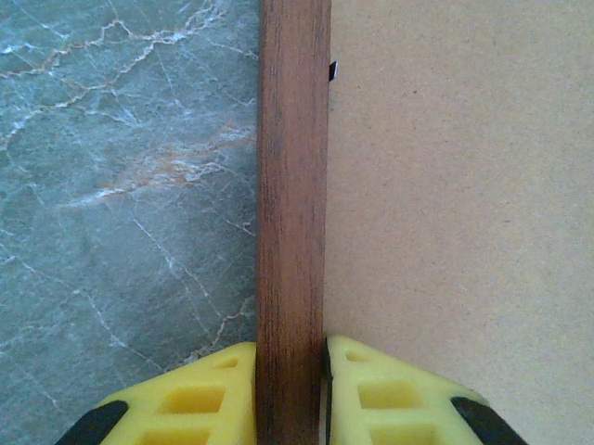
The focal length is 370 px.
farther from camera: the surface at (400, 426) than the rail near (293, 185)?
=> No.
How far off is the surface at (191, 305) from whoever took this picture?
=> 9.5 cm.
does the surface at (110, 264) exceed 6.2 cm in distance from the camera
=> Yes.
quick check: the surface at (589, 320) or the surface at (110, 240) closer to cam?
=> The surface at (110, 240).
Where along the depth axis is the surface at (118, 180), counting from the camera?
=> 9.0 cm.
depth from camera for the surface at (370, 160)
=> 10.0 cm.
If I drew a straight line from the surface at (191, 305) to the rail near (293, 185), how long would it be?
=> 4.2 cm.
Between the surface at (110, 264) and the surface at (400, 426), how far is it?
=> 7.5 cm.
